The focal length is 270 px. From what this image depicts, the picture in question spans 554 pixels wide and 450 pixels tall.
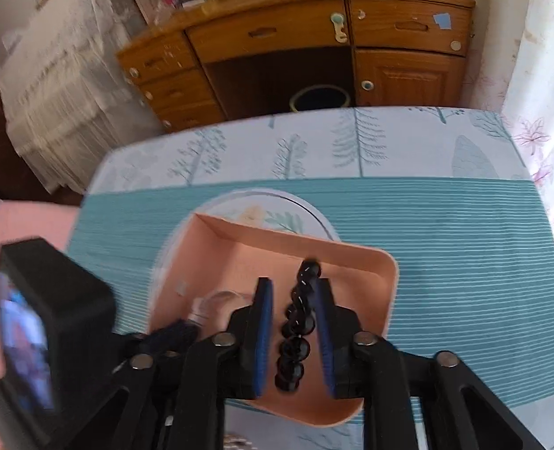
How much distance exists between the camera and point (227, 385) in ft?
0.214

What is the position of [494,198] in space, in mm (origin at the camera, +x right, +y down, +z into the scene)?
(225, -27, 216)

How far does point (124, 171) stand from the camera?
1.313 ft

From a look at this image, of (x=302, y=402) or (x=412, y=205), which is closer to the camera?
(x=302, y=402)

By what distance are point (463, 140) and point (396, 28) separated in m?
0.507

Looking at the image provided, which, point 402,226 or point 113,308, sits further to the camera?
point 402,226

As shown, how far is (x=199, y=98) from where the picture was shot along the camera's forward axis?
0.923m

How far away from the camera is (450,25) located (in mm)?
457

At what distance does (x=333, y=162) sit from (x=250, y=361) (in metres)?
0.254

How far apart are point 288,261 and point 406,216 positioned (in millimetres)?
119

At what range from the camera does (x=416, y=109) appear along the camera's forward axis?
301mm

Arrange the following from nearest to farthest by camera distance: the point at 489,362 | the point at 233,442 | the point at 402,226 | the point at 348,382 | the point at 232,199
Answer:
the point at 348,382 < the point at 489,362 < the point at 233,442 < the point at 402,226 < the point at 232,199

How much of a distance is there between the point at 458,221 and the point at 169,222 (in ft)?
1.038

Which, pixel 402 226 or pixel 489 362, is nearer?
pixel 489 362

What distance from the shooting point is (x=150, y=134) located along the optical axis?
1.125m

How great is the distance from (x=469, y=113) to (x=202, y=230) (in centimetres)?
36.4

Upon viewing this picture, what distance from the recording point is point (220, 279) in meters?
0.253

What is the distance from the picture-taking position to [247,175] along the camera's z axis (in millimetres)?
314

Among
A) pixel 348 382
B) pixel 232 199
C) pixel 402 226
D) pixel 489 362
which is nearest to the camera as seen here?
pixel 348 382

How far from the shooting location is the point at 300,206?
274 mm

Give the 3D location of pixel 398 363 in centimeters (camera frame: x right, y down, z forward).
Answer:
(3.1, 3.6, 5.9)

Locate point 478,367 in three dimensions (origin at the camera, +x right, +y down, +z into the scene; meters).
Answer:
(0.161, 0.117, 0.152)

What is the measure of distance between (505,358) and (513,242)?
112 mm
